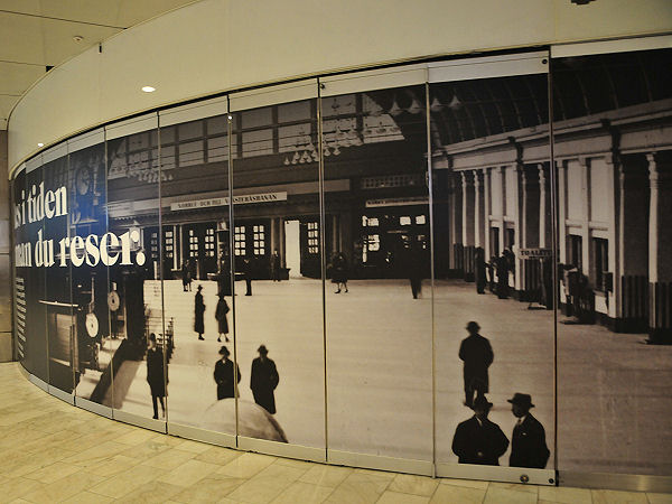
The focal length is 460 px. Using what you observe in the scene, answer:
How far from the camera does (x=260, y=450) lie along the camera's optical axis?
4254 millimetres

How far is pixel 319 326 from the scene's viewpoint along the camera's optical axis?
4055mm

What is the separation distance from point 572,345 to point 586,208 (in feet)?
3.46

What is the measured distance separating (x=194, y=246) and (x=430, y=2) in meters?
3.09

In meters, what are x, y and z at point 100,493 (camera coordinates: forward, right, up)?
(3.69, -1.89, -1.93)

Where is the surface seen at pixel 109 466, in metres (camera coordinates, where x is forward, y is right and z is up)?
(4.16, -2.05, -1.94)

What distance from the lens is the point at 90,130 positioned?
5.57 metres

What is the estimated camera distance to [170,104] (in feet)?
15.5

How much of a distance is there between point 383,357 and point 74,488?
2.77 meters

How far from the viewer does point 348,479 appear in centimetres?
371

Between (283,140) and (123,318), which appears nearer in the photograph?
(283,140)

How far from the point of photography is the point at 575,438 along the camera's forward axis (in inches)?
139

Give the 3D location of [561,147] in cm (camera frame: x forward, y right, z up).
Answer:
(356, 175, 81)

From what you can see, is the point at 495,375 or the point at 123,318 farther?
the point at 123,318

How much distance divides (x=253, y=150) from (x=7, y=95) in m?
5.43

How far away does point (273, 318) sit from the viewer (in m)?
4.23

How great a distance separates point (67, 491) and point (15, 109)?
6.60 metres

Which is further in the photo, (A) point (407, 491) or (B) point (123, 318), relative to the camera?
(B) point (123, 318)

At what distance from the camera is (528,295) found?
3613mm

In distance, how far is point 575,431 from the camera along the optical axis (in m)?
3.53

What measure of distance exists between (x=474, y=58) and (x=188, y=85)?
270cm
